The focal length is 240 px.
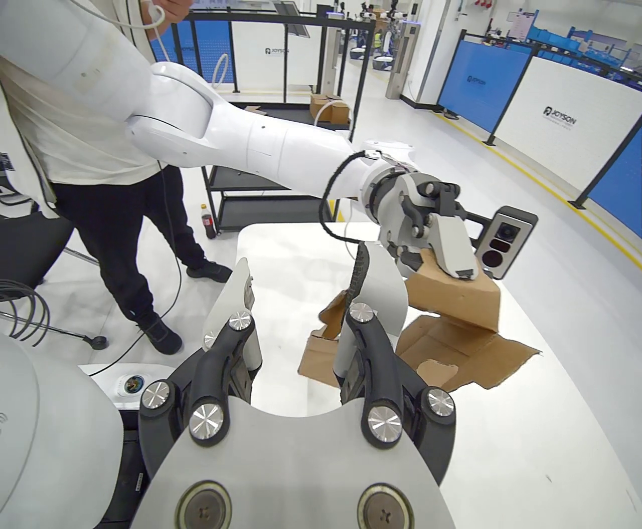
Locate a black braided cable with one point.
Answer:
(329, 186)

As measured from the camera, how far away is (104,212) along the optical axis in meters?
0.616

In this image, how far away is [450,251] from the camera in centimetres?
15.3

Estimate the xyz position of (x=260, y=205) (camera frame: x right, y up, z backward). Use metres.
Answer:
(-0.287, 0.351, -1.525)

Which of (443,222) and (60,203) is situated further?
(60,203)

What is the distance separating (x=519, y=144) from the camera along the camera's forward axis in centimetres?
256.6

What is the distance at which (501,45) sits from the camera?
256.5cm

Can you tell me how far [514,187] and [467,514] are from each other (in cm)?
287.8

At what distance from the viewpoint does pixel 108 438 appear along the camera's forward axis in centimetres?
28.1

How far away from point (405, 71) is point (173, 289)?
14.851 ft

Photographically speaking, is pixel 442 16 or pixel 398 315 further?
pixel 442 16

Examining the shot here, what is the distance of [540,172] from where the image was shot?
2.431 meters

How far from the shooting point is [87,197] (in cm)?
56.5

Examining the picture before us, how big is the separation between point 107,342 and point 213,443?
1.269 metres

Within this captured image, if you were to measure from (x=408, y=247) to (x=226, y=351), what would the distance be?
0.564 ft

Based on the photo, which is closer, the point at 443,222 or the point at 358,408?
the point at 358,408

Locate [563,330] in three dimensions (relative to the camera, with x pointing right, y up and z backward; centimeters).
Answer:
(141.4, -37.2, -119.6)

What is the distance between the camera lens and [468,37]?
296.6 cm
